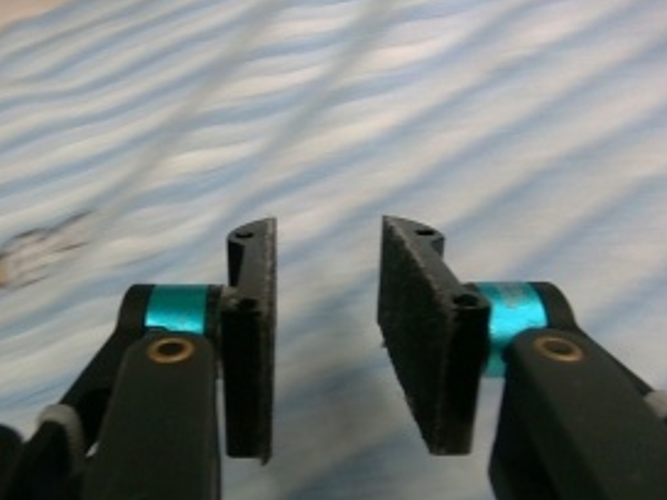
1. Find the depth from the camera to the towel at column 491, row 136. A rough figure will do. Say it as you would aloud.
one hundred fifty-eight millimetres
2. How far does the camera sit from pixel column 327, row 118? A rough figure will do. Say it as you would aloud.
one hundred sixty-seven millimetres
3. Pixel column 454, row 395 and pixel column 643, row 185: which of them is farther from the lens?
pixel column 643, row 185
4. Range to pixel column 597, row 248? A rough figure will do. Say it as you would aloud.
one hundred thirty-seven millimetres
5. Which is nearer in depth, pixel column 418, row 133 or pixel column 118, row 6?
pixel column 418, row 133
